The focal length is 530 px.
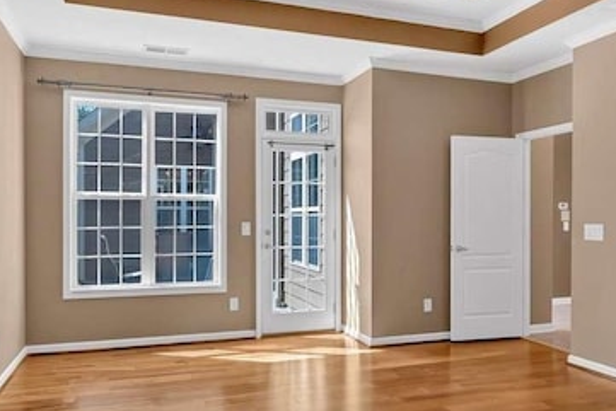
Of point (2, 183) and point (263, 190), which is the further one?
point (263, 190)

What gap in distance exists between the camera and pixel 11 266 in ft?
13.6

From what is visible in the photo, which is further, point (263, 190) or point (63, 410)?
point (263, 190)

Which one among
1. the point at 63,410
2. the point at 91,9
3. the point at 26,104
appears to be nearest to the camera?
the point at 63,410

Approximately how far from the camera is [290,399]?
11.6 ft

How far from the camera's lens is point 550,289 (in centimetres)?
594

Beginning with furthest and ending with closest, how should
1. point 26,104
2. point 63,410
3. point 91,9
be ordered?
point 26,104
point 91,9
point 63,410

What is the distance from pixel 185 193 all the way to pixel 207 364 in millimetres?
1770

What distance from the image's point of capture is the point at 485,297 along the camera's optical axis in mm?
5449

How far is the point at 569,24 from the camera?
4.23 m

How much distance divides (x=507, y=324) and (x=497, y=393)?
190cm

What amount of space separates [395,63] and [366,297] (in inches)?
91.1

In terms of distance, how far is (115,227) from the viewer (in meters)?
5.14

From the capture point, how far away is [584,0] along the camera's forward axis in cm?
389

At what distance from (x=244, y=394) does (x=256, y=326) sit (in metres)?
1.78

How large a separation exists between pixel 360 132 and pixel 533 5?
6.10ft

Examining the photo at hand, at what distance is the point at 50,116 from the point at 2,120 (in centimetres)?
98

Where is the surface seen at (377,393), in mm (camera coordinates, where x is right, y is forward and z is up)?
(498, 3728, -1351)

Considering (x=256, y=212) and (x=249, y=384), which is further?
(x=256, y=212)

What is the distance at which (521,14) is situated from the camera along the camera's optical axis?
4516mm

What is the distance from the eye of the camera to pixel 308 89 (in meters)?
5.73

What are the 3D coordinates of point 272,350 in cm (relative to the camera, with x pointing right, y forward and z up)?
(-34, 493, -138)

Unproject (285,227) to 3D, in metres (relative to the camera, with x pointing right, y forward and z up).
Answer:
(-0.24, 5.68, -0.25)
